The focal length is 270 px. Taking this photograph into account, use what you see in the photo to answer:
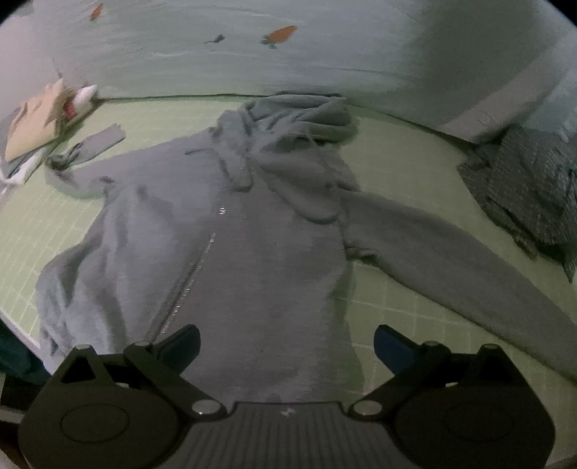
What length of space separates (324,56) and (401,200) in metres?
0.307

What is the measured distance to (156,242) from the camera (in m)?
0.309

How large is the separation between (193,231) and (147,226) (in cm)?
6.9

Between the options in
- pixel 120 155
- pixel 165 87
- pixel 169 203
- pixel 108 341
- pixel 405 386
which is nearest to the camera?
pixel 405 386

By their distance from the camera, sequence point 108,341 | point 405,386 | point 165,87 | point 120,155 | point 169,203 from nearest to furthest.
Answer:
point 405,386
point 108,341
point 169,203
point 120,155
point 165,87

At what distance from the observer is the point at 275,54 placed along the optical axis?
442mm

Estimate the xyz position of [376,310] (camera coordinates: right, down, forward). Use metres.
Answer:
(0.096, 0.081, 0.278)

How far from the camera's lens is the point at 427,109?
0.488 meters

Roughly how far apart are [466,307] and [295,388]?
0.231m

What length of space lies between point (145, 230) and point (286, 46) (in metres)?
0.399

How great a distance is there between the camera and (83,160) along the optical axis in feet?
1.444

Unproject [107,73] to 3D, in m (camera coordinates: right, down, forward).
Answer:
(-0.464, -0.425, 0.496)

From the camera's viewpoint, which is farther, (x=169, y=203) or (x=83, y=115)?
(x=83, y=115)

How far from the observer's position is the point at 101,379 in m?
0.060

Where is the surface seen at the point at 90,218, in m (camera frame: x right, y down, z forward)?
(-0.309, -0.032, 0.344)

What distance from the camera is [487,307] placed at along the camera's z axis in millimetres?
279

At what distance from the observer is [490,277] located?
12.14 inches

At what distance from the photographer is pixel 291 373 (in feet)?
0.747

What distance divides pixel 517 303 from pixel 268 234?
37.0cm

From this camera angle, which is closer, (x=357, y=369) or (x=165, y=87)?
(x=357, y=369)

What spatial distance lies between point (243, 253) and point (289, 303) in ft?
0.261

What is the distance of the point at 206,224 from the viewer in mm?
332

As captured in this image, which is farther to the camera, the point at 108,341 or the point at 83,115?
the point at 83,115
